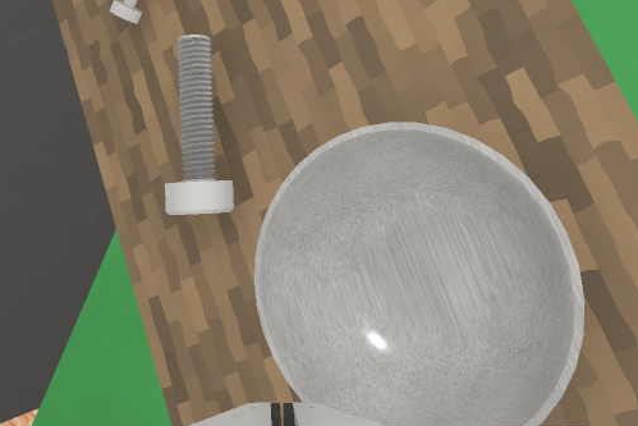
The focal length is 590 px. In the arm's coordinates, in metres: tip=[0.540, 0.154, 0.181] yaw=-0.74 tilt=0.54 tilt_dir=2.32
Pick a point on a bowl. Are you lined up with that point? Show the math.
Bowl: pixel (420, 283)
Where the gripper would land: (462, 287)
Offset right in the image: about -0.021 m
Offset up in the image: about 0.000 m
Image right, in the arm's axes = (cos(yaw), sin(yaw)) = (cos(-0.74), sin(-0.74)) = (0.738, -0.674)
Image up, in the arm's axes = (-sin(yaw), cos(yaw)) = (0.674, 0.738)
Move = offset right * image right + offset up * image up = -0.021 * (0.738, -0.674) + 0.000 * (0.674, 0.738) = (-0.015, 0.014) m
Target = tip + move = (0.540, 0.154) + (-0.015, 0.014) = (0.525, 0.168) m
Length of the move = sqrt((-0.015)^2 + 0.014^2) = 0.021 m
Lined up (within 0.02 m)? 0.021 >= 0.02, so no
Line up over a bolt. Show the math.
Bolt: pixel (197, 136)
Where the gripper would land: (462, 287)
Offset right in the image: about -0.139 m
Offset up in the image: about 0.075 m
Image right, in the arm's axes = (cos(yaw), sin(yaw)) = (cos(-0.74), sin(-0.74)) = (0.738, -0.674)
Image up, in the arm's axes = (-sin(yaw), cos(yaw)) = (0.674, 0.738)
Move = offset right * image right + offset up * image up = -0.139 * (0.738, -0.674) + 0.075 * (0.674, 0.738) = (-0.052, 0.149) m
Target = tip + move = (0.540, 0.154) + (-0.052, 0.149) = (0.488, 0.303) m
Length of the move = sqrt((-0.052)^2 + 0.149^2) = 0.158 m
Lined up already (within 0.02 m)? 0.158 >= 0.02, so no
